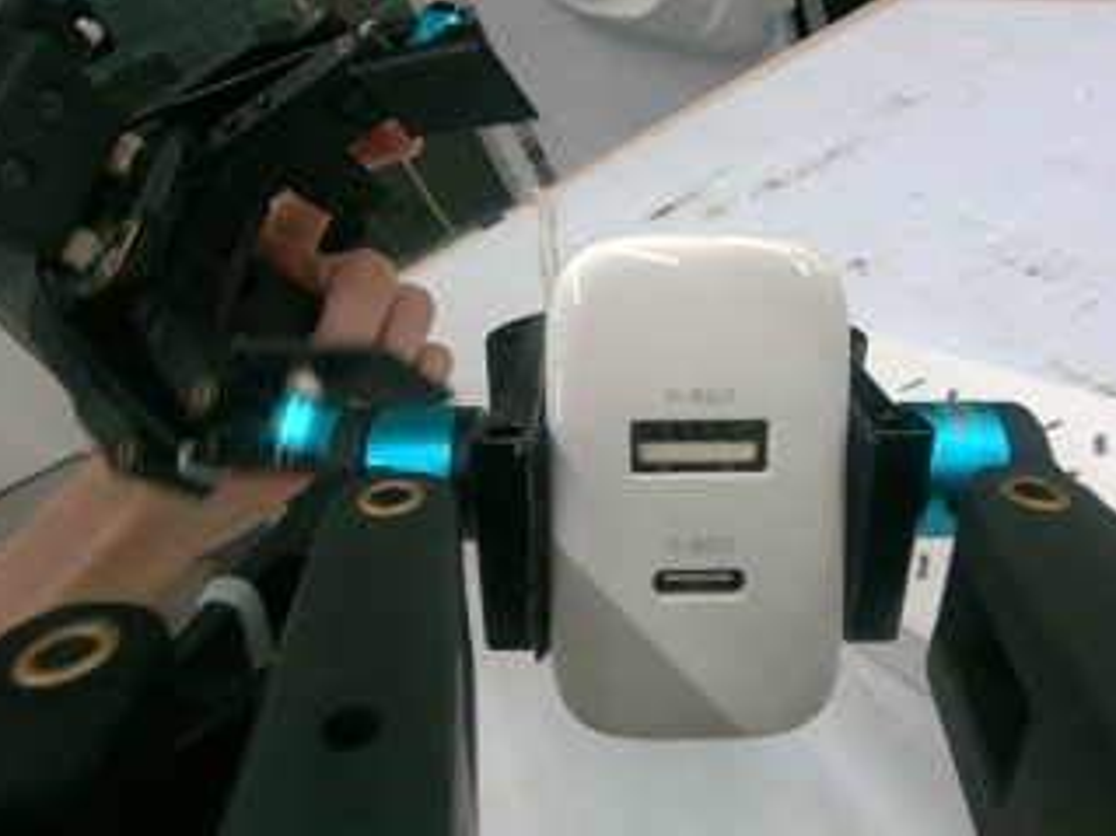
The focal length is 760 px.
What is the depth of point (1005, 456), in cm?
8.8
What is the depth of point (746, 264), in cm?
8.5
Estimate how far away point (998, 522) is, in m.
0.070
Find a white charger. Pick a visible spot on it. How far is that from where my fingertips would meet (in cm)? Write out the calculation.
Where the fingertips would meet: at (668, 459), depth ~ 11.2 cm
White charger: at (697, 330), depth ~ 8.7 cm
Forward = object depth - fingertip depth = 8.7 - 11.2 = -2.5 cm
Right of the fingertips ~ 0.1 cm
Down from the fingertips ~ -1.6 cm
Distance = sqrt(forward**2 + right**2 + down**2) = sqrt((-2.5)**2 + 0.1**2 + (-1.6)**2) = 3.0 cm
